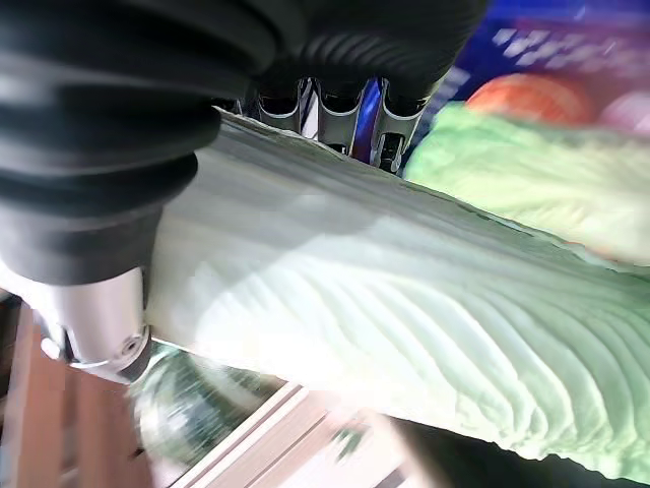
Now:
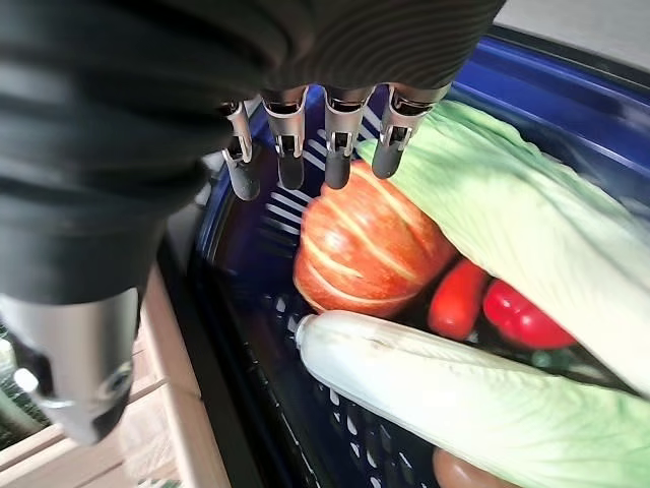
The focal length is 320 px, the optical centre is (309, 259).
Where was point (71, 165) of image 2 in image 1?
on the gripper
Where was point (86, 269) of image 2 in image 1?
on the gripper
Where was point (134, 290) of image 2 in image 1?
on the gripper
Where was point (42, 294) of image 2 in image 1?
on the gripper
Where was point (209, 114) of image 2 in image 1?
on the gripper
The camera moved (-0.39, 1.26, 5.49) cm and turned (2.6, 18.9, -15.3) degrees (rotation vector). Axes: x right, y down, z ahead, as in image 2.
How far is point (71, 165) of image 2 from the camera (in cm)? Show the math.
Match in image 1: it moves with the camera, so can't triangulate
Depth ≈ 4.3 cm
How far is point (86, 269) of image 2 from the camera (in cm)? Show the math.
Match in image 1: it moves with the camera, so can't triangulate
Depth ≈ 5.2 cm
